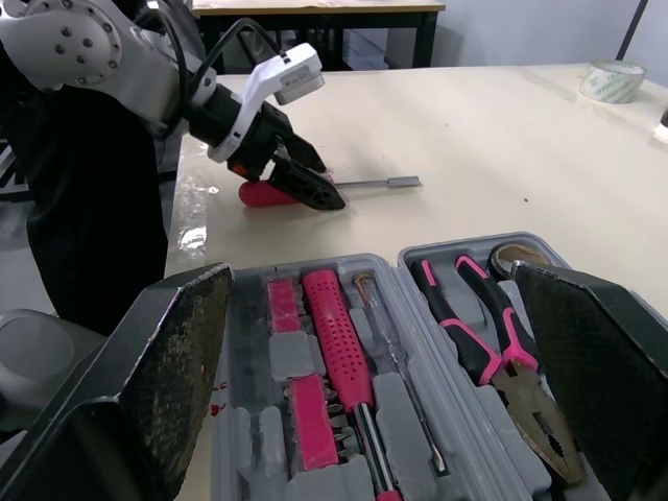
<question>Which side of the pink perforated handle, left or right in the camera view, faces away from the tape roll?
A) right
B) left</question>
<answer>B</answer>
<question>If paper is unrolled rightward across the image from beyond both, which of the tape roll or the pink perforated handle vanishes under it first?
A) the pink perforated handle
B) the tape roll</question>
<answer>A</answer>
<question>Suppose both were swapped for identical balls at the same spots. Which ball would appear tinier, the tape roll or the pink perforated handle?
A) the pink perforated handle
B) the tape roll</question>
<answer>B</answer>
